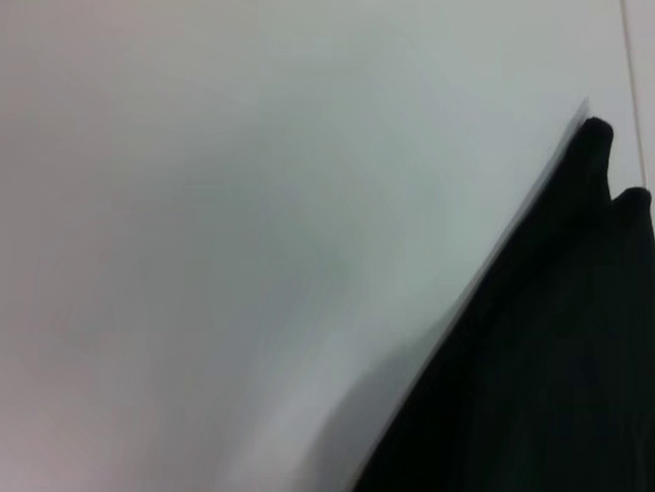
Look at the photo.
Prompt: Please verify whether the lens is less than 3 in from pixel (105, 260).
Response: nope

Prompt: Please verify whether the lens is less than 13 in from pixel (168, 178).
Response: yep

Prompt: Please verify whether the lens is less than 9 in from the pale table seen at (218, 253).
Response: yep

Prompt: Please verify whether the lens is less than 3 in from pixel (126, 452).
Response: nope

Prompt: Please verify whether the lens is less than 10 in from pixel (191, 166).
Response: yep

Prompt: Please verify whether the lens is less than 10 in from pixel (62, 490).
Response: yep

